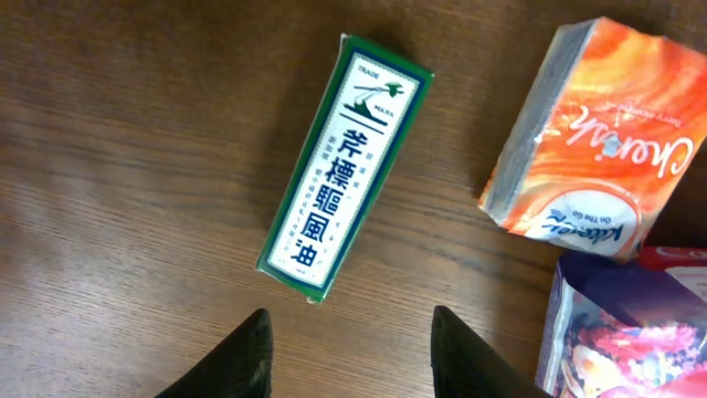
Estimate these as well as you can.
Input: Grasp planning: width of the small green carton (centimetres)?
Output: about 3.1 cm
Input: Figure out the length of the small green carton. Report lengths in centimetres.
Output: about 9.3 cm
